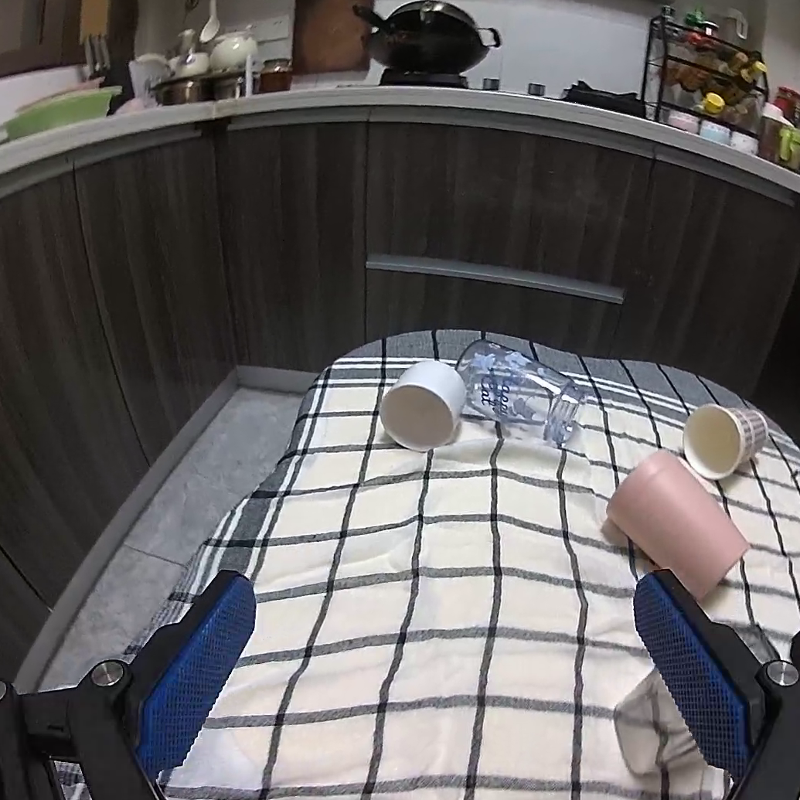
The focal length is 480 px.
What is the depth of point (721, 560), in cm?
29.1
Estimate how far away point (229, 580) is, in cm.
9.8
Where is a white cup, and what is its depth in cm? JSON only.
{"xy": [423, 406], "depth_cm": 40.4}
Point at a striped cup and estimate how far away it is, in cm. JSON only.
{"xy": [725, 439], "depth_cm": 40.8}
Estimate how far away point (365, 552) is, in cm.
33.9
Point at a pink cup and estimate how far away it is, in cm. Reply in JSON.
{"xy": [679, 524], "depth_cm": 31.4}
